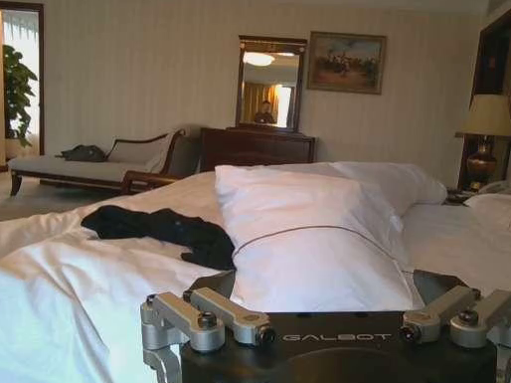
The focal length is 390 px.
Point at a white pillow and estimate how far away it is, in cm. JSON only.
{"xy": [340, 267], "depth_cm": 65.2}
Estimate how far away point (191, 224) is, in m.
1.054
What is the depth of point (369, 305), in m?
0.601
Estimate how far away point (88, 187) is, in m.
4.279
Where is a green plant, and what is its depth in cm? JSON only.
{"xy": [18, 76], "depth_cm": 511.0}
